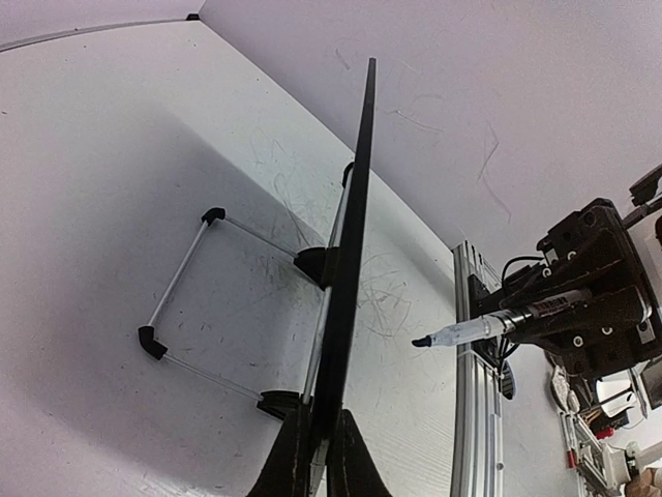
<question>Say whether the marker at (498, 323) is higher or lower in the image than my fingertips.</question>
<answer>In the image, the marker at (498, 323) appears higher than the fingertips.</answer>
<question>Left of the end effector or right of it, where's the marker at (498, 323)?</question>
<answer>Easy: right.</answer>
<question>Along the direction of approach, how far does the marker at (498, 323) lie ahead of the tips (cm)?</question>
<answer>Around 4.5 centimetres forward.</answer>
